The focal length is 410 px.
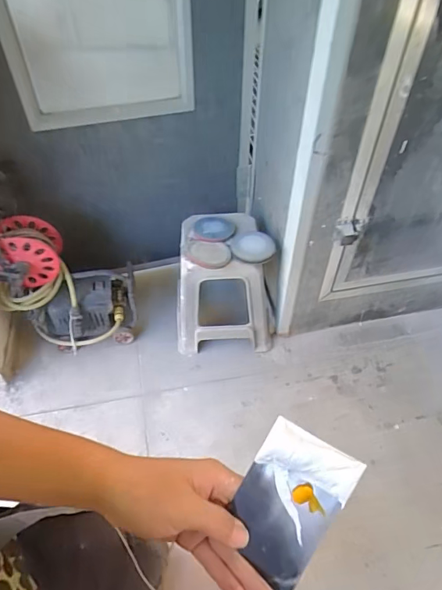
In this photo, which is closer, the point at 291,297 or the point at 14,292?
the point at 14,292

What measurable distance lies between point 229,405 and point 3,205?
1.03 m

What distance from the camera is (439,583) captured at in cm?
116.3

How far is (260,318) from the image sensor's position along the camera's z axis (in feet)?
4.91

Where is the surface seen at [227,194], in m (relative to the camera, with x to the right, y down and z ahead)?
(0.025, -0.403, 1.631)

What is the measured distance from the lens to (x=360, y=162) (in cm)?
115.4

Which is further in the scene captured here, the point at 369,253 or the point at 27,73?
the point at 369,253

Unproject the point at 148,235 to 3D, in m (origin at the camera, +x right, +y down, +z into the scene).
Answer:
(-0.294, -0.240, 1.654)

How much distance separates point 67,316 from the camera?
150.4cm

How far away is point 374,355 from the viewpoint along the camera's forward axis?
1.63 meters

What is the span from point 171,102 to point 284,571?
4.427 ft

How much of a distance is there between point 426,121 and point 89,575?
120.4 cm

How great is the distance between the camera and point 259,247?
1.32m

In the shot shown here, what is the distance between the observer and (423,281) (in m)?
1.55

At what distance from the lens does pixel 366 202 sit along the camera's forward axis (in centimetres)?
121.7

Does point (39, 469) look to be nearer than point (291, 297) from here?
Yes

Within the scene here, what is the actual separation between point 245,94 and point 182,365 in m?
1.13

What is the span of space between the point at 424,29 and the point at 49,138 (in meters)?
1.09

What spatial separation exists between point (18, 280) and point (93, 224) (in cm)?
40.8

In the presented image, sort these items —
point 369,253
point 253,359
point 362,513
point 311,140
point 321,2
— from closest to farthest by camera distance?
point 321,2 → point 311,140 → point 362,513 → point 369,253 → point 253,359

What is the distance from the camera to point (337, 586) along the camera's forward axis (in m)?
1.16

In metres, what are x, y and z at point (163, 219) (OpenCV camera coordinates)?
(-0.225, -0.298, 1.596)

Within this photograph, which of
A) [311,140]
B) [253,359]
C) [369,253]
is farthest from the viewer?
[253,359]
